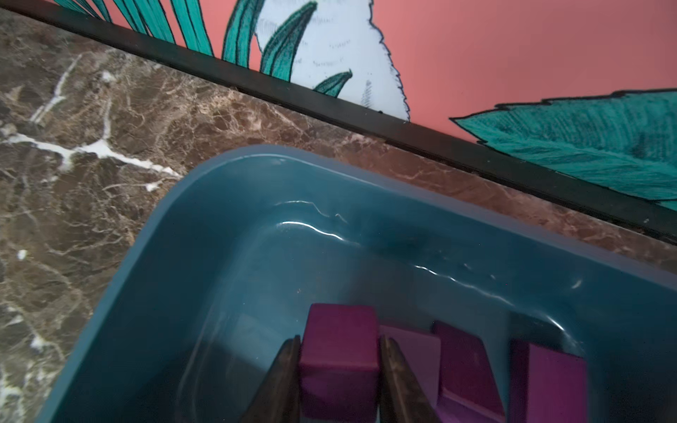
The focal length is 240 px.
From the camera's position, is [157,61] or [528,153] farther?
[157,61]

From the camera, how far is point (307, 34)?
0.180m

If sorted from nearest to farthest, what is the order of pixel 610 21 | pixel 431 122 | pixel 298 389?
1. pixel 298 389
2. pixel 610 21
3. pixel 431 122

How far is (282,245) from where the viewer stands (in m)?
0.156

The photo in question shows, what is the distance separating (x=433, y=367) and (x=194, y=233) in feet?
0.435

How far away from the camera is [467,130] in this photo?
0.640ft

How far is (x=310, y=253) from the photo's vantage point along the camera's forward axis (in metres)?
0.154

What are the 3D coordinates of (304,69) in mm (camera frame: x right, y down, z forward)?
(-27, -121, 209)

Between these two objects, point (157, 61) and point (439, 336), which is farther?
point (157, 61)

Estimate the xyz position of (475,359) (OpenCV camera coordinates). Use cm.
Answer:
(7.5, 7.1, 12.7)

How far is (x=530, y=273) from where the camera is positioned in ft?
0.373

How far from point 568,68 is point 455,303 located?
5.60 inches

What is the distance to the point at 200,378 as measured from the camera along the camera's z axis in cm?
13.5

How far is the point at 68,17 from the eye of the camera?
9.99 inches

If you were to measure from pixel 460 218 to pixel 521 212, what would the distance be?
4.00 inches

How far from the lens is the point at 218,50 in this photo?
0.750 ft

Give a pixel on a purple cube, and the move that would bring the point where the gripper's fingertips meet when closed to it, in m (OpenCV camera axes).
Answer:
[339, 351], offset (0.001, -0.006, -0.011)

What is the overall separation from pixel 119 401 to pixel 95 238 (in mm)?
119
